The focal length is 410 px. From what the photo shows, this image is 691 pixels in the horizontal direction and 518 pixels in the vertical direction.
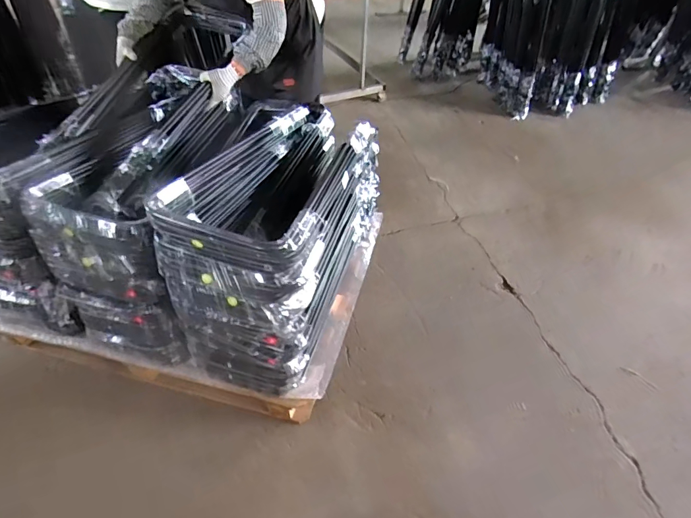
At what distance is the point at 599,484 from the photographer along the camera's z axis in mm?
1217

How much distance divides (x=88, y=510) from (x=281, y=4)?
1.659 m

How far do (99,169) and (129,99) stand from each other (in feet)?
1.149

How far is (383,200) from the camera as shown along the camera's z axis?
2196 millimetres

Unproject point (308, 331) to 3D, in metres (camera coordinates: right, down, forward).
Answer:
(-0.101, 0.210, 1.191)

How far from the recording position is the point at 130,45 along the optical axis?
1439 millimetres

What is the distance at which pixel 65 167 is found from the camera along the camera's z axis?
1.181 m

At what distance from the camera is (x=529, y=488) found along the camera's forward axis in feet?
4.113

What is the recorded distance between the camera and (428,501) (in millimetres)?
1233

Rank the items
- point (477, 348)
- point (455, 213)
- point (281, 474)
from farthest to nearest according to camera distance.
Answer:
point (455, 213)
point (477, 348)
point (281, 474)

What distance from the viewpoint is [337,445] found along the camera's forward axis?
4.354ft

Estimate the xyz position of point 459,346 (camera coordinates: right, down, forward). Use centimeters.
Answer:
(44.3, 33.6, 154.9)

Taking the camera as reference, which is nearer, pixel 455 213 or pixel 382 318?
pixel 382 318

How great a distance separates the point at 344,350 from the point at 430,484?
533 millimetres

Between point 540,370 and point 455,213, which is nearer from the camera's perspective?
point 540,370

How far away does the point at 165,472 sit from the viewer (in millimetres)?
1345

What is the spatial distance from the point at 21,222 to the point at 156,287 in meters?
0.377

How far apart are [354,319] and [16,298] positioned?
3.605ft

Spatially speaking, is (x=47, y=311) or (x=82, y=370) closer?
(x=47, y=311)

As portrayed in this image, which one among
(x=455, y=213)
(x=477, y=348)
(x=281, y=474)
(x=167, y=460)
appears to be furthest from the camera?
(x=455, y=213)

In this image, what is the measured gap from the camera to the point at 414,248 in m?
1.961

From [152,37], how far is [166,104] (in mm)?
223

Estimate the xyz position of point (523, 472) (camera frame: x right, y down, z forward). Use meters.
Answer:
(0.575, 0.687, 1.280)
